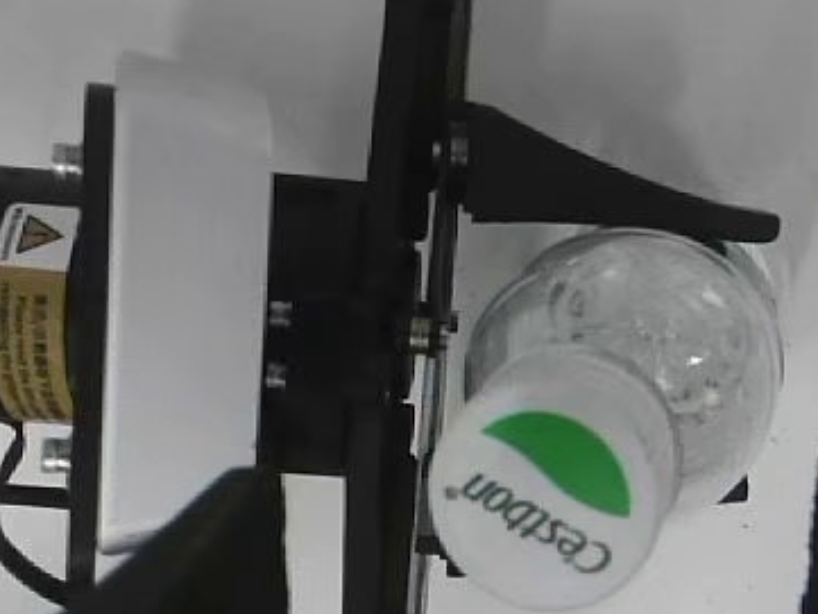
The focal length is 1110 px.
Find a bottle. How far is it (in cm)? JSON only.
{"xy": [626, 365], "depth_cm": 14.7}
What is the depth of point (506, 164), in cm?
22.7
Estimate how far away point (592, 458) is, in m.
0.138
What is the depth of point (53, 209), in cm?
22.3
